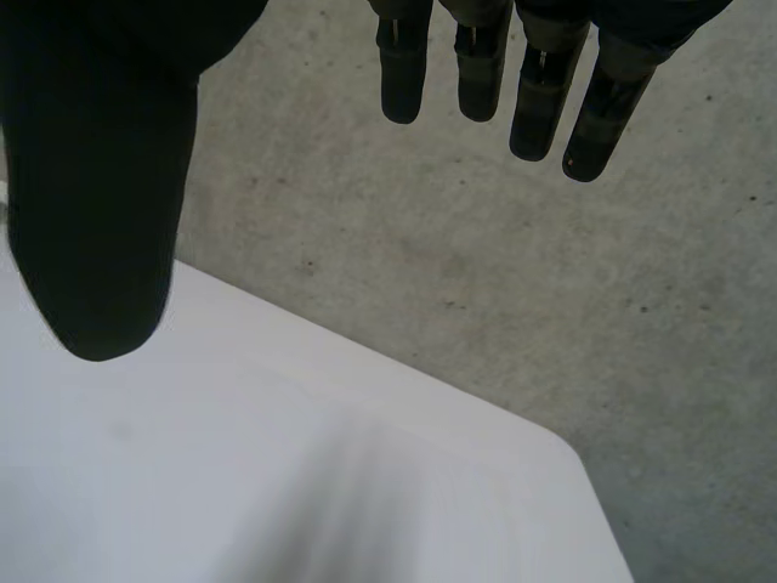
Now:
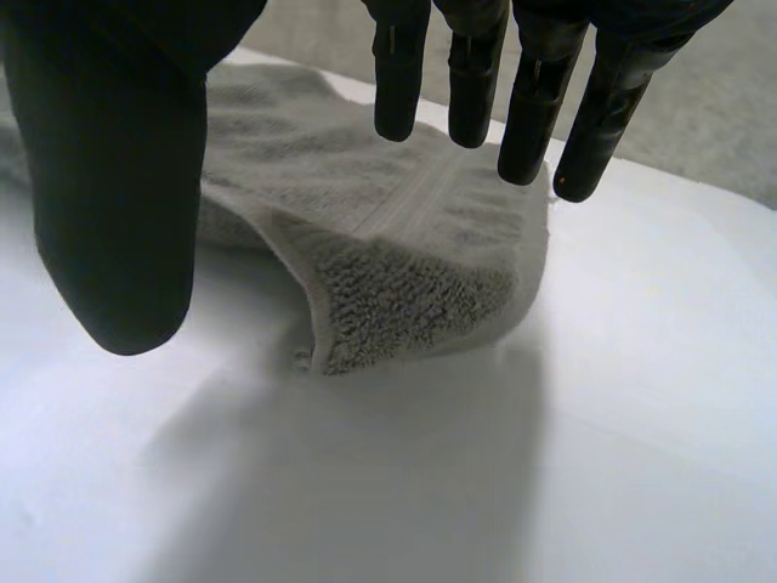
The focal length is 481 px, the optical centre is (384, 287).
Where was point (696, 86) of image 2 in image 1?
[516, 337]
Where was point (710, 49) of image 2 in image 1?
[525, 310]
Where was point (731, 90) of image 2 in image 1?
[543, 345]
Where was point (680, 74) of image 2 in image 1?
[503, 325]
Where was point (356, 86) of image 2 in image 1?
[214, 289]
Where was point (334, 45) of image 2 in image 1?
[202, 245]
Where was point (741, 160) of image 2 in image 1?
[553, 403]
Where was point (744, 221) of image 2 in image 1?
[545, 476]
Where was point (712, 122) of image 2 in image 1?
[529, 368]
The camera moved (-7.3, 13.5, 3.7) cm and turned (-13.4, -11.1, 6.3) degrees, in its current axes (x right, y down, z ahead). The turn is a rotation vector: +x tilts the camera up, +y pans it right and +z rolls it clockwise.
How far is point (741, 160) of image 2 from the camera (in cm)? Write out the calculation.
Same point in image 1: (553, 403)
Lens distortion: small
Without the rotation = (553, 403) rotated by (13.4, 11.1, -6.3) degrees = (668, 268)
Disparity in y = 268 - 160 = 108 px
Pixels from centre = 268 - 287 = -19 px
Depth = (focal length × move down - pixels from centre × move ahead) / disparity = (481 × 13.5 - (-19) × 3.7) / 108 = (6493.5 - (-70.3)) / 108 = 6563.8 / 108 = 60.8 cm
